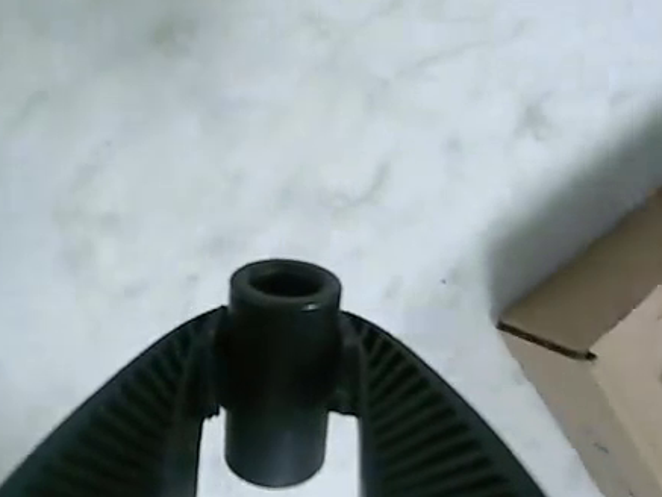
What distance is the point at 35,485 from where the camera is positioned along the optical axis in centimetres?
8.7

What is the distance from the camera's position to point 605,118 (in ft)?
0.809

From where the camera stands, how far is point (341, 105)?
0.224 meters

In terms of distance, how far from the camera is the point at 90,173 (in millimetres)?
208

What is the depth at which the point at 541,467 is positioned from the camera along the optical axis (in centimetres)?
25.4

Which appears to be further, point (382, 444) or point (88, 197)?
point (88, 197)

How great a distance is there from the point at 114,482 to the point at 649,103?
230 millimetres

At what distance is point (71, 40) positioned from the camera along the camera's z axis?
8.02 inches

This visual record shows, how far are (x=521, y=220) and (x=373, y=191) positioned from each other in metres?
0.055

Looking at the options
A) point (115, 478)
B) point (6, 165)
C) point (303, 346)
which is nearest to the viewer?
point (115, 478)

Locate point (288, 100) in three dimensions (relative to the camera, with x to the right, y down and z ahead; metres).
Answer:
(-0.014, -0.048, 0.220)

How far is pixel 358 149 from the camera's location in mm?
226

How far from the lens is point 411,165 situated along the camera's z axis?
231 mm

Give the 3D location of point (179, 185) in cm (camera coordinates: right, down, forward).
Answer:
(-4.8, -2.0, 21.4)

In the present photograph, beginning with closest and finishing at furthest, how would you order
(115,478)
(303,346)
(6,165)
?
(115,478)
(303,346)
(6,165)

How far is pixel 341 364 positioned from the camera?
0.126 meters

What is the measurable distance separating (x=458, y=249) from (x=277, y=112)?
78 millimetres

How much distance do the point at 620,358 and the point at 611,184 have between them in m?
0.064

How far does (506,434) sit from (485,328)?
1.56 inches

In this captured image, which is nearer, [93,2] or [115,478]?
[115,478]

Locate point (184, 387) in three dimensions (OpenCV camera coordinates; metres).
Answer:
(-0.023, 0.022, 0.109)

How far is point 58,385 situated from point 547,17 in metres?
0.203

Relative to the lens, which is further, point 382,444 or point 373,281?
point 373,281
